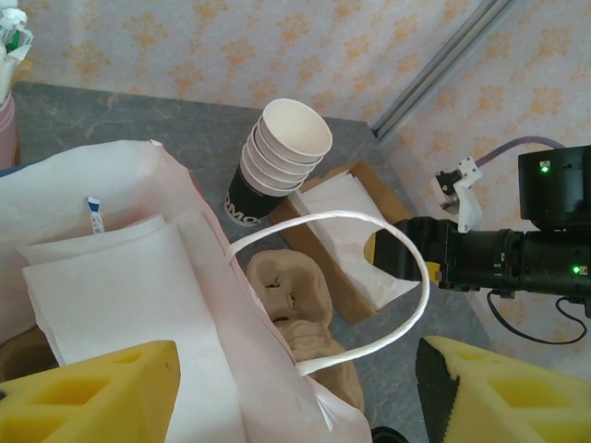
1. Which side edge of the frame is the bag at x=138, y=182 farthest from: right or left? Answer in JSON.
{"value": "right"}
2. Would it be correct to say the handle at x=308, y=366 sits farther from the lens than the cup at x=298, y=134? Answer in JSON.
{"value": "no"}
